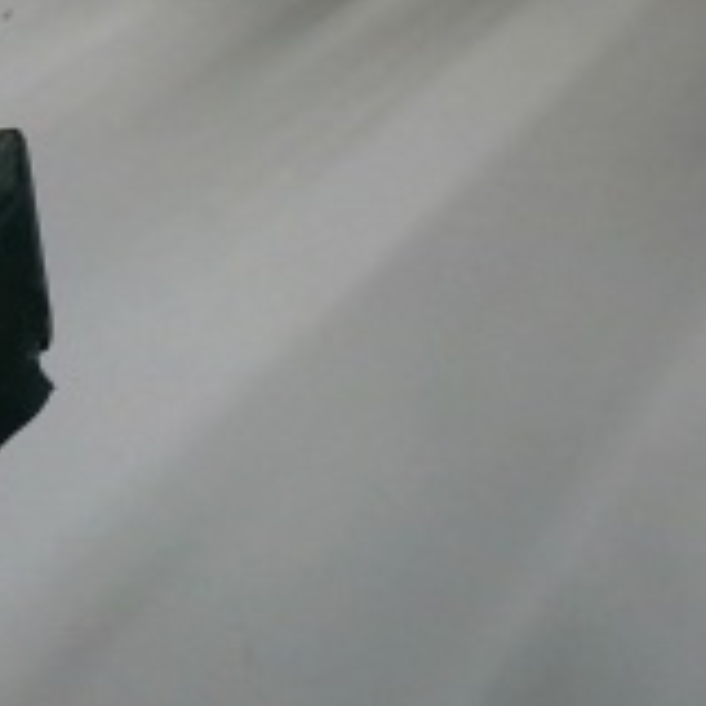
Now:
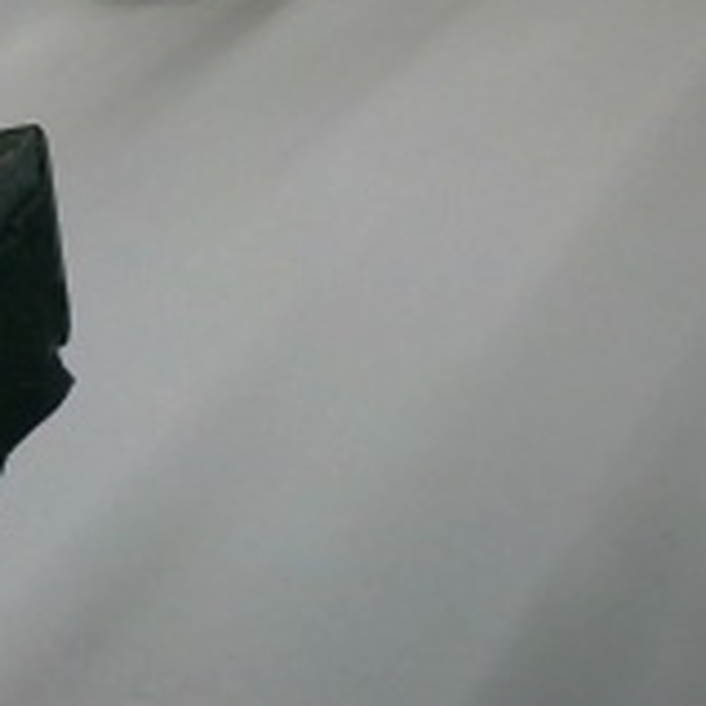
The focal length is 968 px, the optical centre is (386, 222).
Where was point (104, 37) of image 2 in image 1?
[186, 18]
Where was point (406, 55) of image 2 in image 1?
[485, 41]
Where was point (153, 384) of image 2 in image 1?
[242, 343]
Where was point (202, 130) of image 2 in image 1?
[284, 107]
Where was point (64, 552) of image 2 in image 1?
[160, 497]
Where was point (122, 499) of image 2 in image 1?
[215, 449]
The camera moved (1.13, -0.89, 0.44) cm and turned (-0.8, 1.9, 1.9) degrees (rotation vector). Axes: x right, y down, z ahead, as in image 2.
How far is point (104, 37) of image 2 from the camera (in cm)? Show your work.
Same point in image 1: (186, 18)
Lens distortion: small
Without the rotation = (186, 18) rotated by (0.8, -1.9, -1.9) degrees = (145, 10)
Disparity in x = 145 - 104 = 41 px
Pixels from centre = 145 - 386 = -241 px
Depth = (focal length · move right - pixels from centre · move ahead) / disparity = (968 · 1.13 - (-241) · 0.44) / 41 = (1093.84 - (-106.04)) / 41 = 1199.88 / 41 = 29.3 cm
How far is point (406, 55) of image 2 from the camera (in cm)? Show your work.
Same point in image 1: (485, 41)
Lens distortion: small
Without the rotation = (485, 41) rotated by (0.8, -1.9, -1.9) degrees = (447, 25)
Disparity in x = 447 - 406 = 41 px
Pixels from centre = 447 - 386 = 61 px
Depth = (focal length · move right - pixels from centre · move ahead) / disparity = (968 · 1.13 - 61 · 0.44) / 41 = (1093.84 - 26.84) / 41 = 1067 / 41 = 26.0 cm
